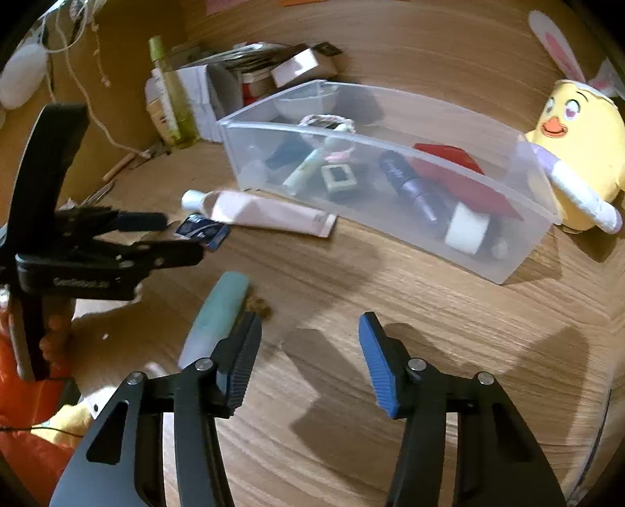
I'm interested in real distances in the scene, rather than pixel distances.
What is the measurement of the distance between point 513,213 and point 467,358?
8.8 cm

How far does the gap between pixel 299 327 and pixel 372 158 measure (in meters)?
0.109

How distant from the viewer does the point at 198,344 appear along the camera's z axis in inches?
4.86

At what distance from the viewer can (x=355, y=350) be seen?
126mm

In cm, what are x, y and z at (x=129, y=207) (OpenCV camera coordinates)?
(-24.3, -7.0, 25.6)

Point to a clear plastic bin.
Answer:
(390,134)

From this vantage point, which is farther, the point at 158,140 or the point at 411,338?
the point at 158,140

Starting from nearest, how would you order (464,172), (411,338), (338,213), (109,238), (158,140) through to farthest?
(464,172), (411,338), (338,213), (109,238), (158,140)

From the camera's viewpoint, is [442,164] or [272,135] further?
[272,135]

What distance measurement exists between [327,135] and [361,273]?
0.092 meters

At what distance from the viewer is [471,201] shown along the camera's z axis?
110mm

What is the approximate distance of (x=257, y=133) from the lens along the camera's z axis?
164 millimetres

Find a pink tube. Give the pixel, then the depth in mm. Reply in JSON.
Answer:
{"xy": [270, 212], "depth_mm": 192}

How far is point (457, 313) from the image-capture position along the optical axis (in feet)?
0.427

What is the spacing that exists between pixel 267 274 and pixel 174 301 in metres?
0.075

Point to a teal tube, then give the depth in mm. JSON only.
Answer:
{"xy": [222, 307], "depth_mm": 137}

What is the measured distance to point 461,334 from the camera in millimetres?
121

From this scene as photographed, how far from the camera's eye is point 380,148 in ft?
0.399

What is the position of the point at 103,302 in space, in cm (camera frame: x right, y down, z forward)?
(-19.0, 4.1, 16.2)

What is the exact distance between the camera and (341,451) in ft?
0.300

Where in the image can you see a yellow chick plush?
[577,155]
